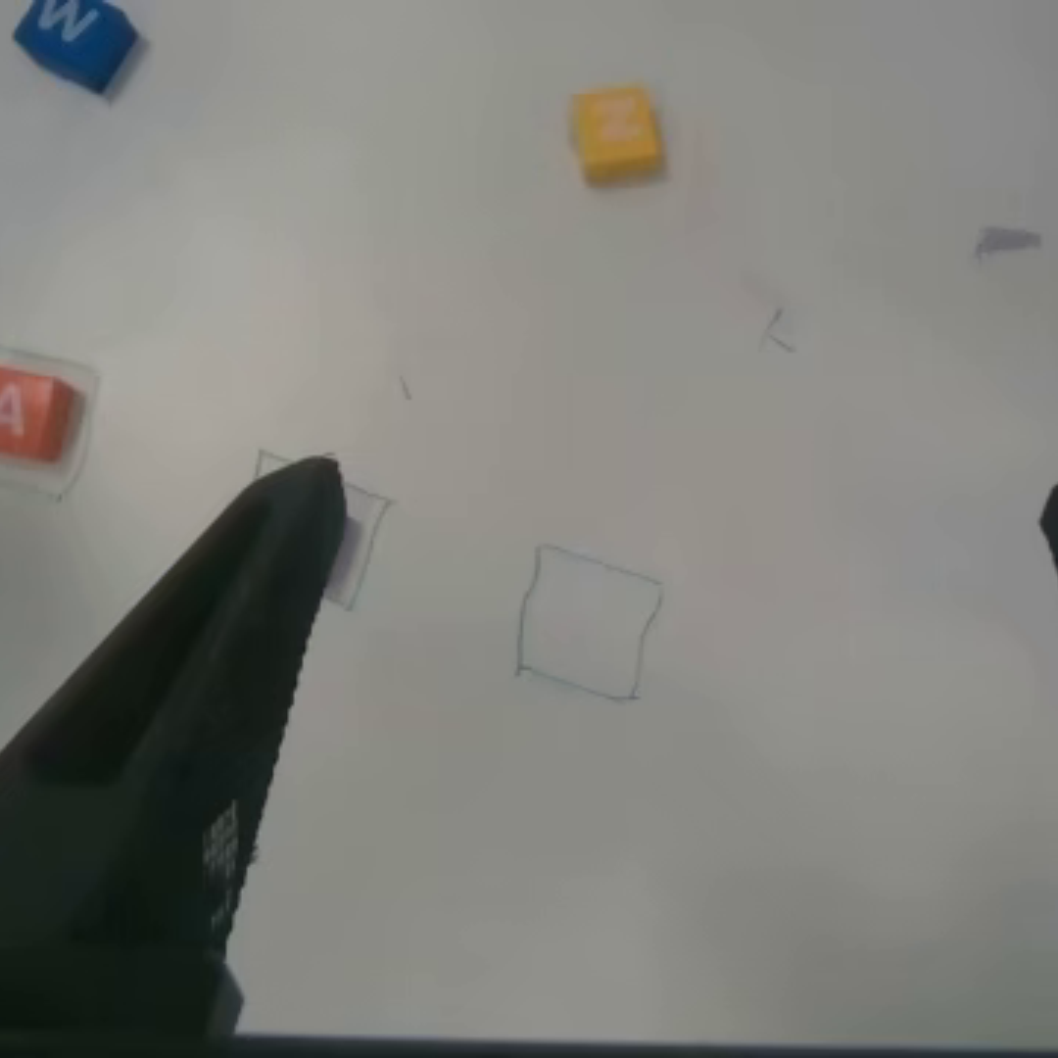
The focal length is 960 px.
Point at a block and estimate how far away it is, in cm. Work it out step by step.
Position in the image: (615, 121)
Edge pixels: (607, 88), (625, 180)
Size in pixels = sqrt((625 - 607)^2 + (180 - 88)^2) = 94 px
Physical size: about 3.5 cm
Distance = focal length * physical size / size in pixels = 960 * 3.5 / 94 = 35.7 cm
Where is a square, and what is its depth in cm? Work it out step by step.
Position in the image: (589, 603)
Edge pixels: (570, 685), (602, 563)
Size in pixels = sqrt((602 - 570)^2 + (685 - 563)^2) = 126 px
Physical size: about 4.8 cm
Distance = focal length * physical size / size in pixels = 960 * 4.8 / 126 = 36.6 cm
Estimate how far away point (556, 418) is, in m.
0.37
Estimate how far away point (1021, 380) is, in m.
0.39
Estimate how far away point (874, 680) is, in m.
0.37
